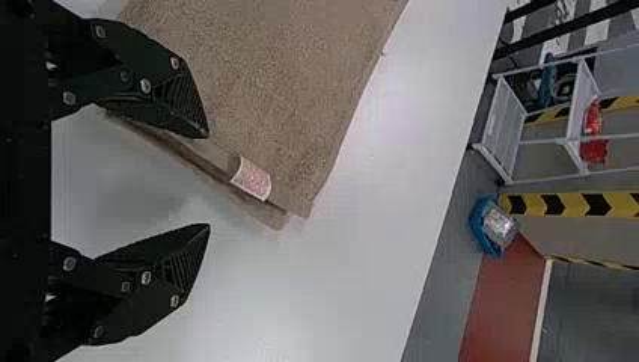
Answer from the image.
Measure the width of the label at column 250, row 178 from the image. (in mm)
about 19 mm
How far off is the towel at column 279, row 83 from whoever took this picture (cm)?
about 25 cm
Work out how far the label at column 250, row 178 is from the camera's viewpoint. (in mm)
about 209 mm
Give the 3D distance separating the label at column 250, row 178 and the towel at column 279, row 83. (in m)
about 0.08 m
